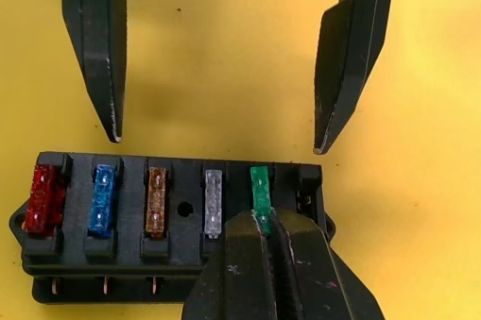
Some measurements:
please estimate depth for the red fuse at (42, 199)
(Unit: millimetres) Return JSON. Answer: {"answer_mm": 100}
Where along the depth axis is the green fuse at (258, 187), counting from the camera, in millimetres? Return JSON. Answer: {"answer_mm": 112}
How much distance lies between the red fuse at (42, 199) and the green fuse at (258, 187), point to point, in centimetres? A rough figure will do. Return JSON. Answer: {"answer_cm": 6}
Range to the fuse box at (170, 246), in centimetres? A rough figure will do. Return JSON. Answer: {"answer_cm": 11}
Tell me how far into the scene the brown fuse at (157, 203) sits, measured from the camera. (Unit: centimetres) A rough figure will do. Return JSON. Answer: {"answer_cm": 11}
